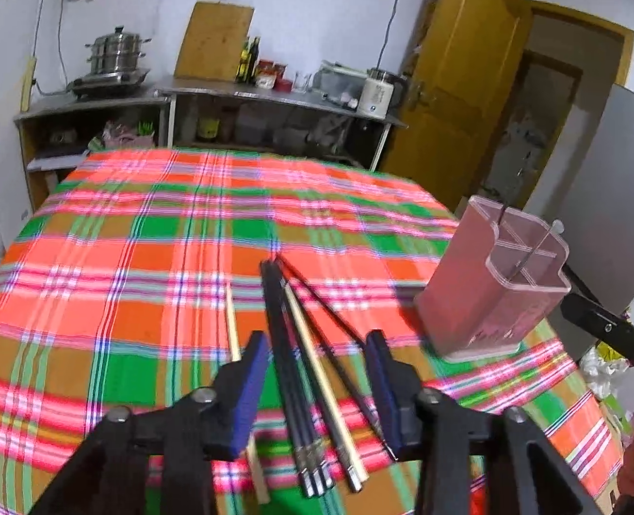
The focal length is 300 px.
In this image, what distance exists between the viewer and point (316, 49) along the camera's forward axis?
1360 millimetres

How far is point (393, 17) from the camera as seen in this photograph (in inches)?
51.92

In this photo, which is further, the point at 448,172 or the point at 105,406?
the point at 448,172

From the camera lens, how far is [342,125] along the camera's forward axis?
1.581m

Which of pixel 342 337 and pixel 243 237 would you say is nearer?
pixel 342 337

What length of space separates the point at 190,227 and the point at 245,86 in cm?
122.7

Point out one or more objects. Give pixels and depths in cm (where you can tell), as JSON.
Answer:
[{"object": "wooden door", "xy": [465, 72], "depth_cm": 132.6}, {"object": "pink divided utensil holder", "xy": [494, 287], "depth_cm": 22.3}, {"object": "plaid tablecloth", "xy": [125, 266], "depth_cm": 25.6}, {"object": "grey fridge", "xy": [625, 199]}, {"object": "steel counter", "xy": [271, 94], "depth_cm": 117.2}]

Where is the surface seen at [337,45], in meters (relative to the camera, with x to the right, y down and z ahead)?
(0.120, -1.196, 1.379)

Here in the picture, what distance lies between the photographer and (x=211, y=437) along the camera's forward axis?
0.062 meters

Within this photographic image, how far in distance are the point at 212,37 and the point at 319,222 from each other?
53.82 inches

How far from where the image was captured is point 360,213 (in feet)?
1.483

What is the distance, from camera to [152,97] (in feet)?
2.967

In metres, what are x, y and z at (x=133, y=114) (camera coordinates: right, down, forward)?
(-0.754, -0.593, 0.960)

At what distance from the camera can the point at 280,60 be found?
4.423 ft

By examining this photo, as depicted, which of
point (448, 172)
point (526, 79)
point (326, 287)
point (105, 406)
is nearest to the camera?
point (105, 406)

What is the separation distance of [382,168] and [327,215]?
132.2cm

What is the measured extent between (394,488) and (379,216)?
381mm

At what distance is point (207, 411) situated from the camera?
0.070 meters
